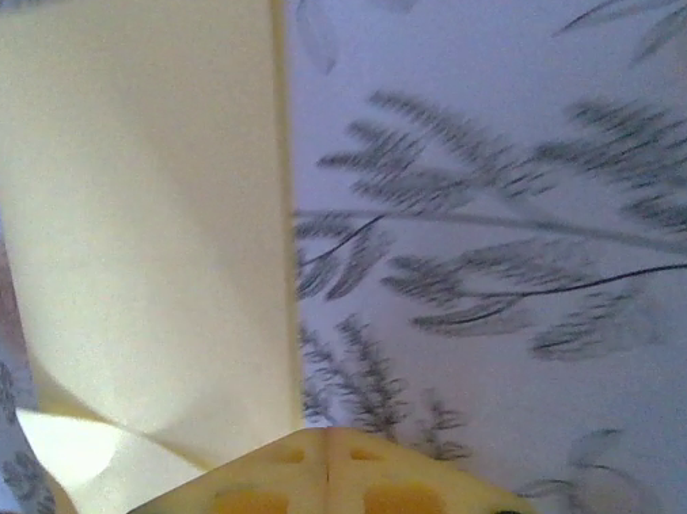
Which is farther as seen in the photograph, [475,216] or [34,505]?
[34,505]

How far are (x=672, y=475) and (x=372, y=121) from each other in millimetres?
63

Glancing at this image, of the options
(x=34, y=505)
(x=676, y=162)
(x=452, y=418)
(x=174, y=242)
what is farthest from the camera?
(x=34, y=505)

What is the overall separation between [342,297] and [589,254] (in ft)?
0.128

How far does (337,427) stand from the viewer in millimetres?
91

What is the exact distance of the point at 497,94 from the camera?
0.071 metres

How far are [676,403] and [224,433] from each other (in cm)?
8.5

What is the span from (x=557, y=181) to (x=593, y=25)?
0.019m

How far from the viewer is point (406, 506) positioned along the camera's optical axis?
0.073 meters

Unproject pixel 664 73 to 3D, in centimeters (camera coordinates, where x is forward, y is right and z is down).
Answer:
(6.1, 3.6, -2.1)

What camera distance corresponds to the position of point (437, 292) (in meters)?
0.081

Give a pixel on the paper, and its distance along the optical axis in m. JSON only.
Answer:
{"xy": [140, 200], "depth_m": 0.114}

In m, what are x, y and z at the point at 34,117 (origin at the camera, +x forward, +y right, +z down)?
(0.130, -0.079, -0.036)

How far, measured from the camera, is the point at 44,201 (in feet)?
0.444

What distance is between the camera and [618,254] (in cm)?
6.7

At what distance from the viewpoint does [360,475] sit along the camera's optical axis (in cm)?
7.3

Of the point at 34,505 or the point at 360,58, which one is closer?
the point at 360,58

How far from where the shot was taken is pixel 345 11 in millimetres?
80
